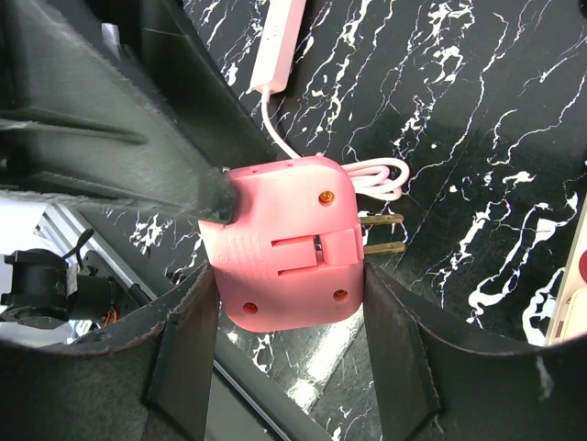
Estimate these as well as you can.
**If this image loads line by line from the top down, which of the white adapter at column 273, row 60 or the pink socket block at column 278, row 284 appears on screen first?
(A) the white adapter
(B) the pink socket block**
(A)

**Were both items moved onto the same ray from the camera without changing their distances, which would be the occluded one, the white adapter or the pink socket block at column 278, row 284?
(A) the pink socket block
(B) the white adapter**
(B)

